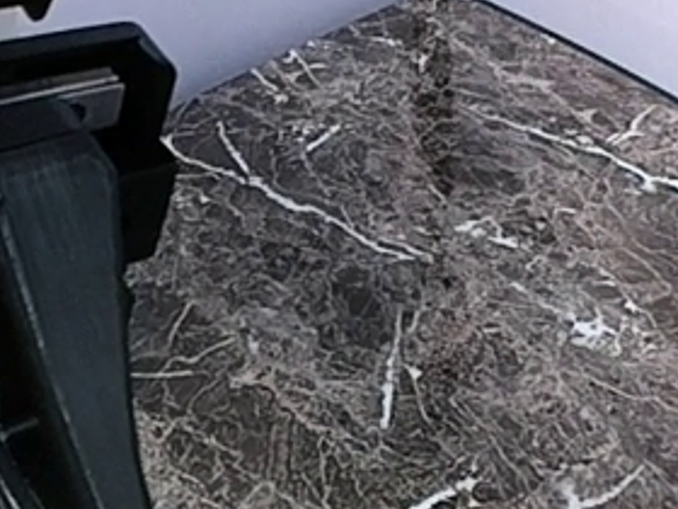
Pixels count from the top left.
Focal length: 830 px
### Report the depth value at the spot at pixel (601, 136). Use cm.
The spot at pixel (601, 136) sits about 61.9 centimeters away.

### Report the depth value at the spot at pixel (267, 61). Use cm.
The spot at pixel (267, 61) sits about 73.5 centimeters away.

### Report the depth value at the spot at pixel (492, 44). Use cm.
The spot at pixel (492, 44) sits about 72.4 centimeters away.

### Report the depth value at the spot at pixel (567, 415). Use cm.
The spot at pixel (567, 415) sits about 44.5 centimeters away.

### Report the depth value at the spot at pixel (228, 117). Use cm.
The spot at pixel (228, 117) sits about 67.8 centimeters away.

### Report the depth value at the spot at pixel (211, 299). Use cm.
The spot at pixel (211, 299) sits about 53.0 centimeters away.

